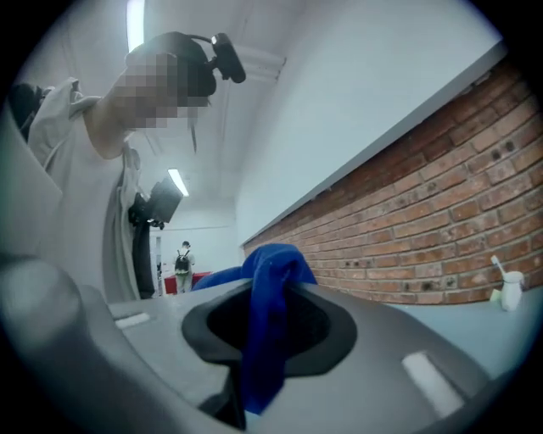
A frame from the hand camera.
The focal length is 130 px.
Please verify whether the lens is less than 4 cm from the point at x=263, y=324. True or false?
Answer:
false
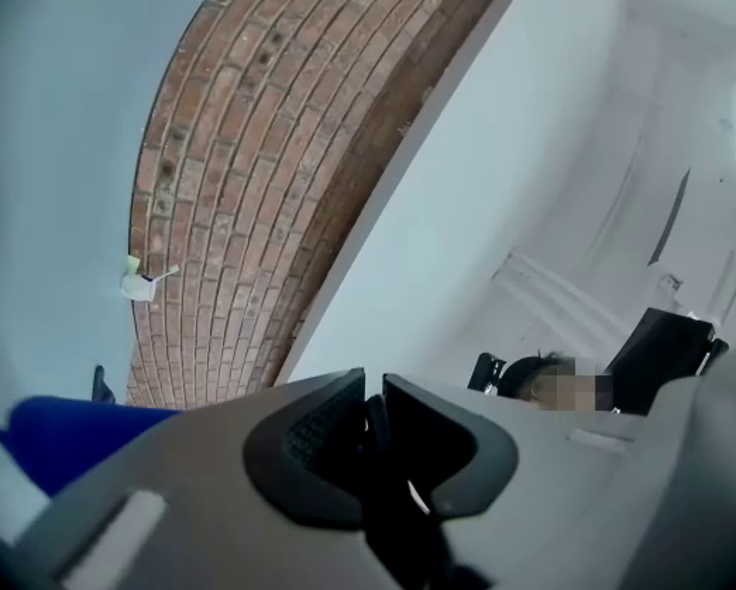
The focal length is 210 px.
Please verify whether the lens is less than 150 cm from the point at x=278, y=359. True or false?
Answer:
true
